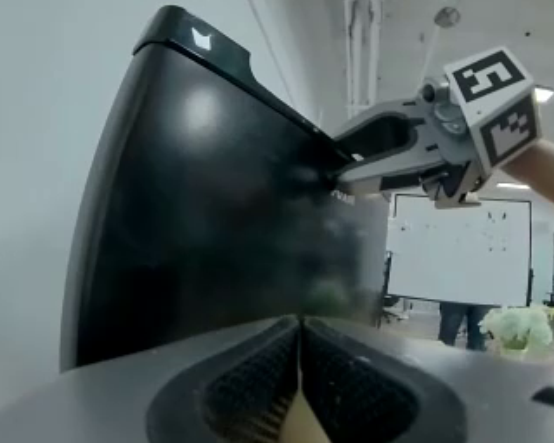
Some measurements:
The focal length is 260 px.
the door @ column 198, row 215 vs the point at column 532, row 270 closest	door @ column 198, row 215
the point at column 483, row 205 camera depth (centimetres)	185.8
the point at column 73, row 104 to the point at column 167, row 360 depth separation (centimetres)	34.6
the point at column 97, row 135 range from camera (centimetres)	49.2
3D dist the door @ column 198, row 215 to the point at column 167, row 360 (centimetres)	8.3
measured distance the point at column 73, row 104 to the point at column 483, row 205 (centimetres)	261.2
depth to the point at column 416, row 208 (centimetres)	214.4
